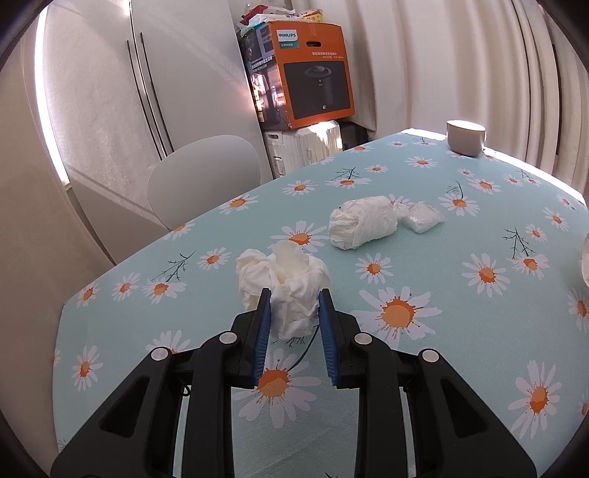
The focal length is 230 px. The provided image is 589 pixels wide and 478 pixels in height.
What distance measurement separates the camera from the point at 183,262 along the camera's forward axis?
0.259 m

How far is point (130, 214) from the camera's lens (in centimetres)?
86.1

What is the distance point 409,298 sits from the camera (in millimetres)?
163

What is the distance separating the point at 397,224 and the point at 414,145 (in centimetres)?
34.0

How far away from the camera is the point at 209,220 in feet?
1.089

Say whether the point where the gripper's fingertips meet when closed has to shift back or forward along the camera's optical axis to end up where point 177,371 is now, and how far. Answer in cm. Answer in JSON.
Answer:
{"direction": "back", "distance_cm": 6.7}

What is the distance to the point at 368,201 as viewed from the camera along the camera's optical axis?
205mm

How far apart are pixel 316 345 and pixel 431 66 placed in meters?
1.058

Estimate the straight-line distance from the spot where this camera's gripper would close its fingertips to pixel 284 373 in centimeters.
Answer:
5.8

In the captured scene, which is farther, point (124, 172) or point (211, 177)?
point (124, 172)

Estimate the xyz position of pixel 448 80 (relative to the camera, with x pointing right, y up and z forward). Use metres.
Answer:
(0.623, 0.640, 0.582)

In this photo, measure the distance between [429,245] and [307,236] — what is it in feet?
0.441

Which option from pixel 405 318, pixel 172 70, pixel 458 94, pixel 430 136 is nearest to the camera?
pixel 405 318

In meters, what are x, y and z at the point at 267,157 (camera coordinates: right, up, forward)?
(-0.147, 0.448, 1.178)

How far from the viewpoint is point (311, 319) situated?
124mm

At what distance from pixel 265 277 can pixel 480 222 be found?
0.261m

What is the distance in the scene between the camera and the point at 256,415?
11.3 centimetres

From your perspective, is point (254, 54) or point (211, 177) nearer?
point (211, 177)

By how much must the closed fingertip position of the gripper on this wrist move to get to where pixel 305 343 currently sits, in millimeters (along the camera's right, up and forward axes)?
(9, -41, 23)

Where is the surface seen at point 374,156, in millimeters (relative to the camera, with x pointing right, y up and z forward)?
(162, 167, 418)

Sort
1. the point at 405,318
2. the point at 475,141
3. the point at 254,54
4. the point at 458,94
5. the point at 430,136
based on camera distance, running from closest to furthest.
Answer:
the point at 405,318
the point at 475,141
the point at 430,136
the point at 458,94
the point at 254,54

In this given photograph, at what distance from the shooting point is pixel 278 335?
4.92 inches

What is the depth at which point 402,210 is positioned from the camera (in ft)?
0.723

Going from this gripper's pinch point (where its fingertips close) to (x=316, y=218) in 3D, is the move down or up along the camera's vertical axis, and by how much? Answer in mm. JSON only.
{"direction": "up", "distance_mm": 61}

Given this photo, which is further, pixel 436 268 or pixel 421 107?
pixel 421 107

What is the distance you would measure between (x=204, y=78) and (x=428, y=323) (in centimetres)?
115.6

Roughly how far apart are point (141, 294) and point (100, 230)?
925 millimetres
